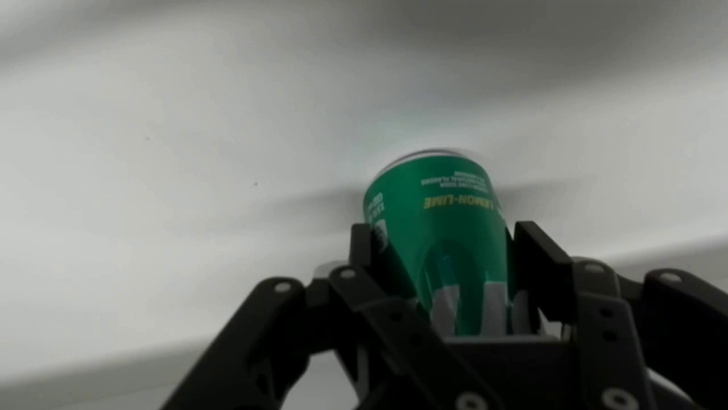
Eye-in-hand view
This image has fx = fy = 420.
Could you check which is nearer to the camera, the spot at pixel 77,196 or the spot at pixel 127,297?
spot at pixel 77,196
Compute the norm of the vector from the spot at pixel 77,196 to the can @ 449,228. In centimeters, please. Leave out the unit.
14.4
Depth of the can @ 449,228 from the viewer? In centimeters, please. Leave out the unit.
14.1
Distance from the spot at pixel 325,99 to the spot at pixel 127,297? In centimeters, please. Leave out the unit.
16.5
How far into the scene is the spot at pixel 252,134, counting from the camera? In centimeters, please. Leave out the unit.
15.1
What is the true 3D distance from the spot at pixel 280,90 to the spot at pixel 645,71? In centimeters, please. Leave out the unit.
13.0
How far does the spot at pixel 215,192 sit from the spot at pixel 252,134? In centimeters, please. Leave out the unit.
3.6
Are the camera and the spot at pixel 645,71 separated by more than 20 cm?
No.
